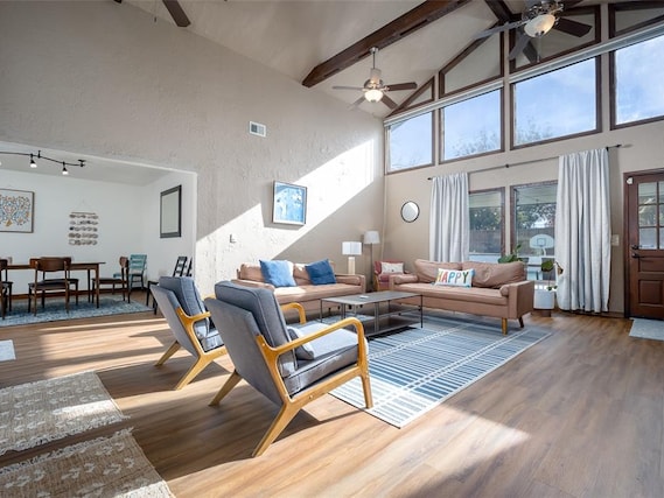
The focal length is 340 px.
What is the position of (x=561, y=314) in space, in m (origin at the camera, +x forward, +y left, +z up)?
(5.14, -3.54, -1.00)

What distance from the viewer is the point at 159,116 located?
4.60 metres

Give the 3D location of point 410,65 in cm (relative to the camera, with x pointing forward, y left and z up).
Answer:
(660, -154, 360)

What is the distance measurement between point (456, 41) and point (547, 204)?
3.51 meters

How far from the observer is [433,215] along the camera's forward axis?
6.81 m

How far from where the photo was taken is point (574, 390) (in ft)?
7.80

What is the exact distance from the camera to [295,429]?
1.86 meters

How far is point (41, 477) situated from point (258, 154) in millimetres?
4910

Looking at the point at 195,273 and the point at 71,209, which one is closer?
the point at 195,273

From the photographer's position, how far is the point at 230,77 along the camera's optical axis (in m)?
5.30

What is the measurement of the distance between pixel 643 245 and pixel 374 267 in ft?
14.3

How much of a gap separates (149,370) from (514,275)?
174 inches

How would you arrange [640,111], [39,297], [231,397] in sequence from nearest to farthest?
1. [231,397]
2. [640,111]
3. [39,297]

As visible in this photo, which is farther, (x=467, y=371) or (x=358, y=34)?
(x=358, y=34)

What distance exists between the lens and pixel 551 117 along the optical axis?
18.3 ft

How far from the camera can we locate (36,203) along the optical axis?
6.90m

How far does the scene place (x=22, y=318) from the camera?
14.7ft

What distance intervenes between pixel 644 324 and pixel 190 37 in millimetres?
7335

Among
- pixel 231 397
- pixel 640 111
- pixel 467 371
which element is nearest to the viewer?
pixel 231 397

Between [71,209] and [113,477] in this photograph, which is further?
[71,209]

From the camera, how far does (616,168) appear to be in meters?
4.96

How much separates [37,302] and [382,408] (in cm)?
665

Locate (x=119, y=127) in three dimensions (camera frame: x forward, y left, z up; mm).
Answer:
(4296, 2684, 1536)
